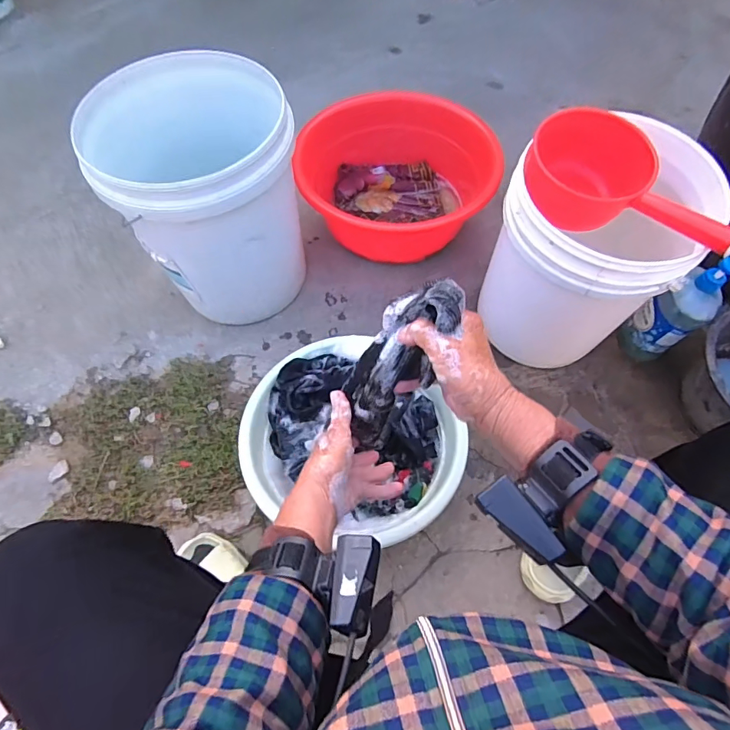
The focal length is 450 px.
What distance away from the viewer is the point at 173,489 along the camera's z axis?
0.810m

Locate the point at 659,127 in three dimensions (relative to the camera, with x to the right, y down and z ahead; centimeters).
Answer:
(44.5, -35.9, 68.6)

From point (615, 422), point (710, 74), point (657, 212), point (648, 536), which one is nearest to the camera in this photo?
point (648, 536)

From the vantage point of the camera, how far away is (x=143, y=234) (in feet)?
2.541

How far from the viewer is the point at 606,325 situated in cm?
85.9

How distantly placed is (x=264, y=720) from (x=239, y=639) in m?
0.049

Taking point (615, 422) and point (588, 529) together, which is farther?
point (615, 422)

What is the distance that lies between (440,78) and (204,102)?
2.840 ft

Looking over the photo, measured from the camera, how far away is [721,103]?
2.755 feet

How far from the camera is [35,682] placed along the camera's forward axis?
1.033 feet

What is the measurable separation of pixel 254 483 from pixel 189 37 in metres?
1.436

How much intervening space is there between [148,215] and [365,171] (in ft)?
1.993

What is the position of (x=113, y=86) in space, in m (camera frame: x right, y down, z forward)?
(-0.414, -0.459, 0.747)

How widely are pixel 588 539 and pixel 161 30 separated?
1.791 metres

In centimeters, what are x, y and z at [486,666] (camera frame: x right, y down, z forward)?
(6.4, 16.0, 24.0)

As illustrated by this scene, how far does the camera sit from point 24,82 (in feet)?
4.480

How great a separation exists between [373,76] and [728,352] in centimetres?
122.4

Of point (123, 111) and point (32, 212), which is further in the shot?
point (32, 212)

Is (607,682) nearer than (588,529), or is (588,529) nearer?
(607,682)

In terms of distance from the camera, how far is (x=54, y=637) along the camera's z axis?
0.317 m

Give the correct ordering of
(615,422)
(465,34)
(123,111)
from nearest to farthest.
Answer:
(123,111), (615,422), (465,34)

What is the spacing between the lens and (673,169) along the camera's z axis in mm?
708

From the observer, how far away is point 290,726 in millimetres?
285
